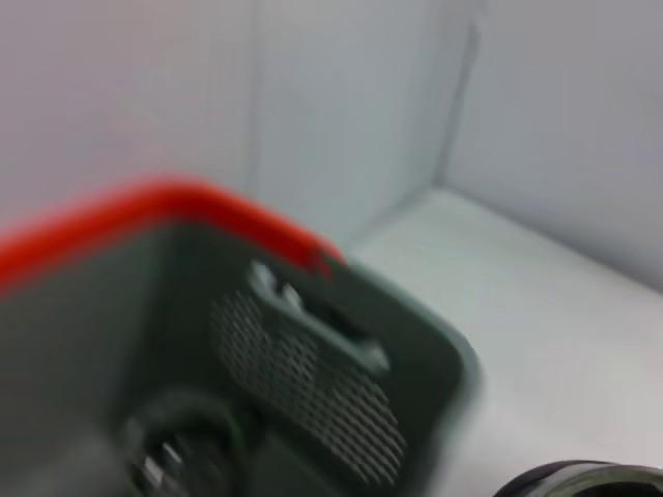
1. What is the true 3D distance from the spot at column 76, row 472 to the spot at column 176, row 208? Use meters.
Roughly 0.213 metres.
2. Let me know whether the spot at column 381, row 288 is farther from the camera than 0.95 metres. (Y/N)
N.
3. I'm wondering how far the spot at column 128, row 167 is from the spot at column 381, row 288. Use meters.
Roughly 0.179 metres.
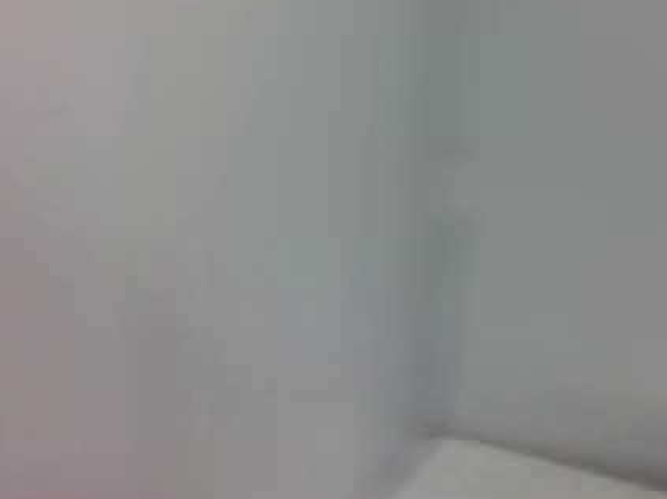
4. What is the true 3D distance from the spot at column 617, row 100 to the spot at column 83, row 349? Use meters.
Roughly 0.452 metres.
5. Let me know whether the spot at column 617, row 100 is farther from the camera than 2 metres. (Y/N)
N.
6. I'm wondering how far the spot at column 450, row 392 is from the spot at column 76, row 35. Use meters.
Roughly 0.558 metres.
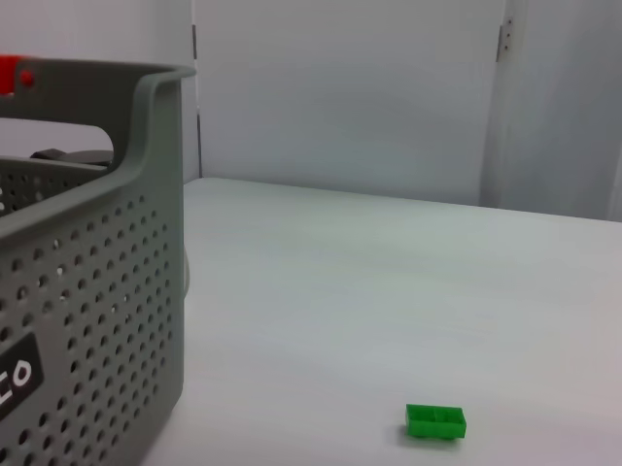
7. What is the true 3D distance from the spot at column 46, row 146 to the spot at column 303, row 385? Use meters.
Roughly 0.350 metres.
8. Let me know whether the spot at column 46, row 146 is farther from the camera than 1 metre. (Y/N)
N.
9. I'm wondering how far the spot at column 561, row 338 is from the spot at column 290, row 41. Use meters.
Roughly 0.498 metres.
